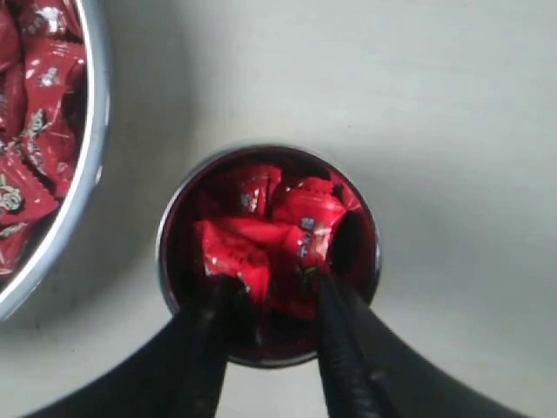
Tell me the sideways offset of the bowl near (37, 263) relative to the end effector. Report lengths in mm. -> Probably 87 mm to the left.
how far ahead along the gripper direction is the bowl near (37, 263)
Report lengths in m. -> 0.040 m or so.
